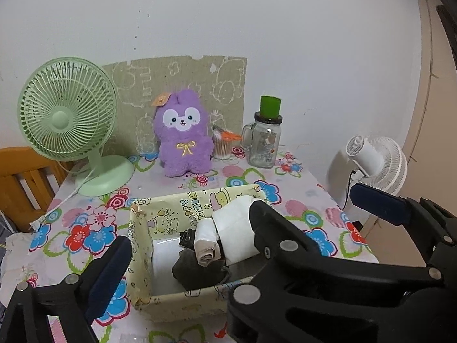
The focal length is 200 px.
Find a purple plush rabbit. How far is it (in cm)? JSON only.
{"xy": [181, 122], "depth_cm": 46.2}
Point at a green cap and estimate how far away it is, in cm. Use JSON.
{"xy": [271, 105], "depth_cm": 43.7}
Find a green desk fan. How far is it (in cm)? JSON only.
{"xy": [66, 109], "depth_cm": 26.8}
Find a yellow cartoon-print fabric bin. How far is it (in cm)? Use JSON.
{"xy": [159, 217], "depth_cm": 29.6}
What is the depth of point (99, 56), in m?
0.40
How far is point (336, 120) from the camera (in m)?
0.63
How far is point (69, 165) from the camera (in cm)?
52.9
